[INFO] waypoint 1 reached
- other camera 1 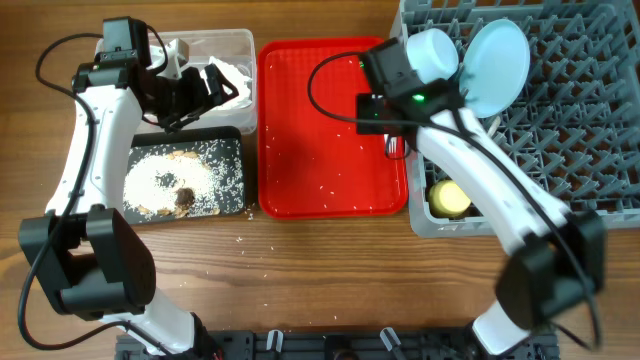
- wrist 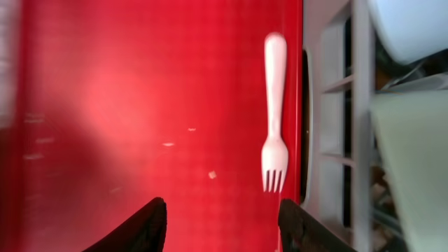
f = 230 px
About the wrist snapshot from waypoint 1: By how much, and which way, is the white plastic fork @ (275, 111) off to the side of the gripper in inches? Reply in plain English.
The arm's lateral step to align the jaws with the white plastic fork @ (275, 111) is 2 in to the right.
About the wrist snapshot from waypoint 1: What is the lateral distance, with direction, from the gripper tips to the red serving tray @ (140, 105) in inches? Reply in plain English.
Laterally, the red serving tray @ (140, 105) lies away from the gripper tips by 3 in to the left.
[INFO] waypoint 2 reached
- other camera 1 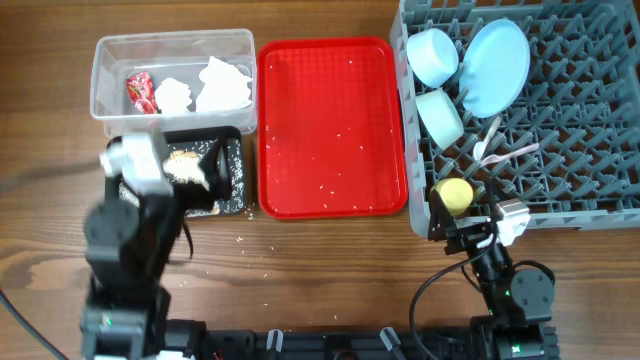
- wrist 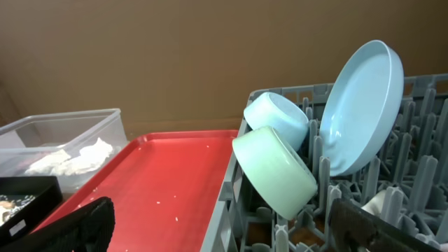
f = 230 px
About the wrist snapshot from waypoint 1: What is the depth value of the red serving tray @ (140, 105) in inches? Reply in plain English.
In camera coordinates, the red serving tray @ (140, 105) has a depth of 10 in.
